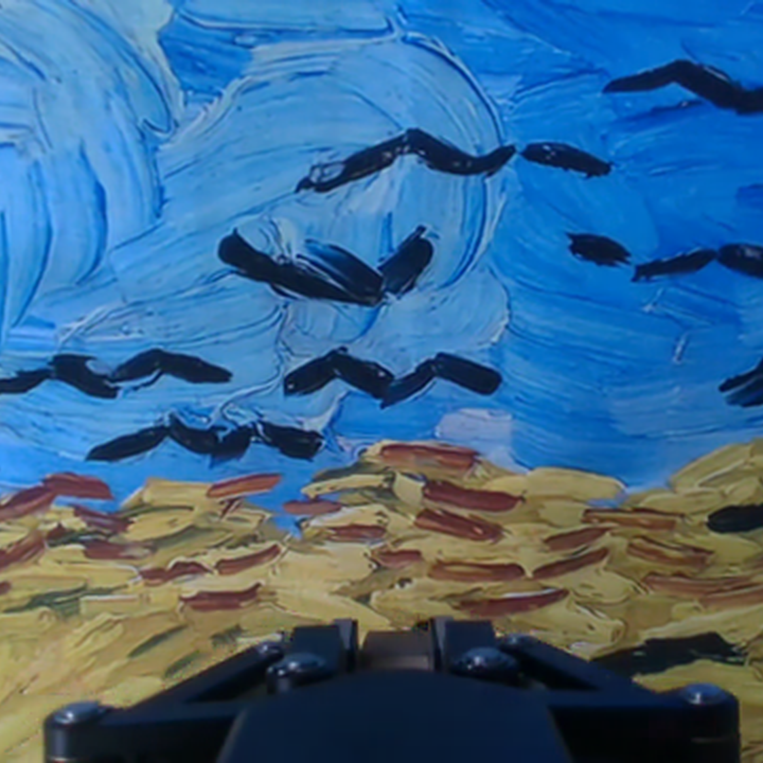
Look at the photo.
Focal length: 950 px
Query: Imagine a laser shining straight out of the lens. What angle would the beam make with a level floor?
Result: 81 deg
